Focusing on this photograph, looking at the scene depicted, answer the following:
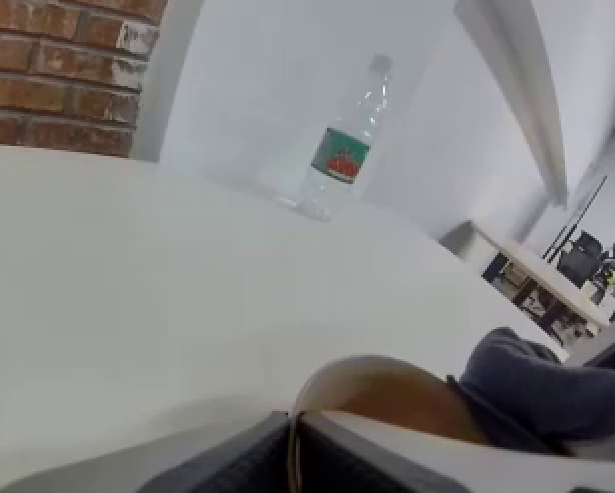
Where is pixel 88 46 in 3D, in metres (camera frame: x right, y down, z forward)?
(-0.320, -0.309, 0.339)

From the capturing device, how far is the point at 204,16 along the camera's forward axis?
0.28m

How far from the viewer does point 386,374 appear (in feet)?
0.46

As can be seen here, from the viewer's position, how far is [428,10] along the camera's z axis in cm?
43.0

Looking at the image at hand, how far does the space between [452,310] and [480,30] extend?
958 millimetres

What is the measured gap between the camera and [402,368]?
0.14 metres

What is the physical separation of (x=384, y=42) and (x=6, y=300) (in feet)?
1.80

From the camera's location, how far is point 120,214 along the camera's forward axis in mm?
225

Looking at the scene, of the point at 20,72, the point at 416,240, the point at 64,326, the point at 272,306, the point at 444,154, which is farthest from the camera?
the point at 444,154

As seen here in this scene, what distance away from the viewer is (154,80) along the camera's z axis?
38.3cm

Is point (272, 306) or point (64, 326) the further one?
point (272, 306)

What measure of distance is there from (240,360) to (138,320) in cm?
6.3

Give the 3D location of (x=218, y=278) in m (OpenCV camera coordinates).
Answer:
(-0.066, 0.024, 0.216)

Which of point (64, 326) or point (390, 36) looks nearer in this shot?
point (64, 326)

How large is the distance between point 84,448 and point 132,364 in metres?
0.05

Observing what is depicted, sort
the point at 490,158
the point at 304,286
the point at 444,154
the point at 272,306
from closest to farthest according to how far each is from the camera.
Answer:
the point at 272,306
the point at 304,286
the point at 444,154
the point at 490,158

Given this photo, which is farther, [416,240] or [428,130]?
[428,130]

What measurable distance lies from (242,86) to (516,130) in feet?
5.06

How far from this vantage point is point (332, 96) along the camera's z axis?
43.4 cm

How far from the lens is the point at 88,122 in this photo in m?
0.40

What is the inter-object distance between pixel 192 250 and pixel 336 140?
232mm

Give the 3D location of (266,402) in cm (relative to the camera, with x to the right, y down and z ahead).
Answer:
(-2.1, 8.3, 14.7)

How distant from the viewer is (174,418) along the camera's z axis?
0.381ft
